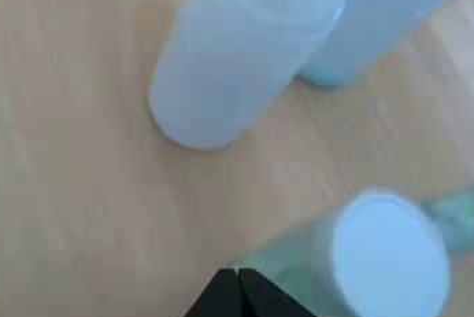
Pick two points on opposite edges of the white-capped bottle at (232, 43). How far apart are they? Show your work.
Physical span ≈ 3.2 cm
Edge pixels: (177, 19), (296, 71)
Apparent span = √((296 - 177)² + (71 - 19)²) = 130 px
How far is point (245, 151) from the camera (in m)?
0.150
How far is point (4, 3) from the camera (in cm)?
14.0
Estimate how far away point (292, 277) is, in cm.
9.5
